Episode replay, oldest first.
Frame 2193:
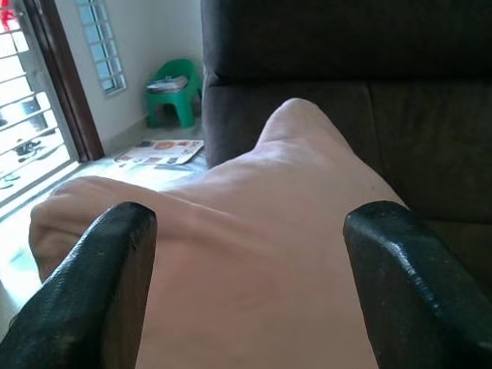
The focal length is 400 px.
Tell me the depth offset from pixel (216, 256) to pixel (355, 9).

approx. 0.273 meters

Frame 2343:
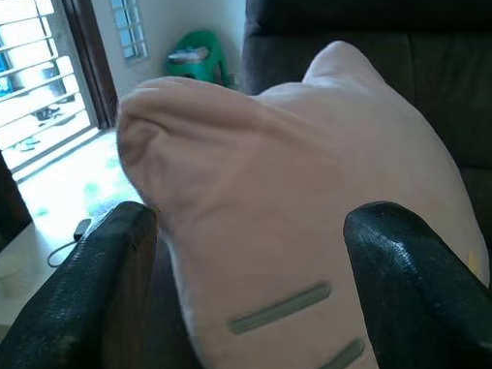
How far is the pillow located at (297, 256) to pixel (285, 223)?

approx. 0.024 meters

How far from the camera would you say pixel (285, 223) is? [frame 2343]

approx. 0.272 meters

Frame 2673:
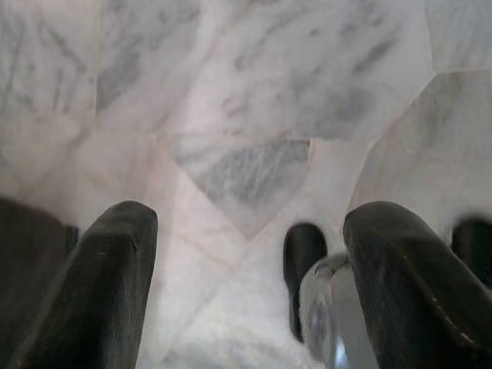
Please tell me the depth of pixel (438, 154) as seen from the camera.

approx. 0.622 meters

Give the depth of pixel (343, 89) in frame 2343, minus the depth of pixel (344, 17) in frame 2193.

-0.121 meters

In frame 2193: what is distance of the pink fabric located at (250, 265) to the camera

approx. 0.262 meters

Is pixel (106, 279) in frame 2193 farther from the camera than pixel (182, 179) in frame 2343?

no

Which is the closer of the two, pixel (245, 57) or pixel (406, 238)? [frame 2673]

pixel (406, 238)

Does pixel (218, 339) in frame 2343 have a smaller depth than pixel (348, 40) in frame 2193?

yes

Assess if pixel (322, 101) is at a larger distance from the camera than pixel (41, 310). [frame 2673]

yes

